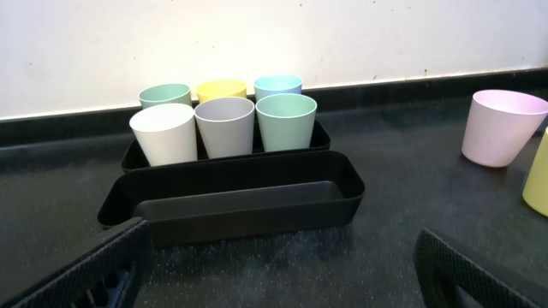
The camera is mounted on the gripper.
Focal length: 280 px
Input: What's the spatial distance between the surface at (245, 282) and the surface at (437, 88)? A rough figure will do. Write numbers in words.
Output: fifty-one centimetres
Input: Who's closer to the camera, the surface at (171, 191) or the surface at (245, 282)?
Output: the surface at (245, 282)
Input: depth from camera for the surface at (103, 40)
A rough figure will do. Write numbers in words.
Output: forty-one centimetres
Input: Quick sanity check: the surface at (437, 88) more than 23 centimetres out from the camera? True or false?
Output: true
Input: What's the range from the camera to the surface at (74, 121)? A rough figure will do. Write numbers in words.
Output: forty-five centimetres
